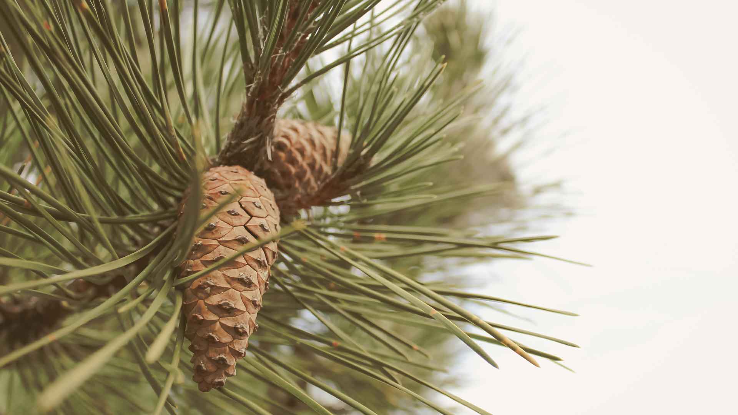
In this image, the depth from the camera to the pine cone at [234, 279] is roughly 21.3 centimeters.
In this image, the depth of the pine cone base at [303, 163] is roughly 27.9 centimeters.
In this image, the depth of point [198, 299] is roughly 21.0 centimeters.
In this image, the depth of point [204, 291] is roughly 21.0 centimeters.
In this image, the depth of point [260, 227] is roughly 22.5 centimeters.
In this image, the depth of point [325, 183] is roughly 28.0 centimeters.
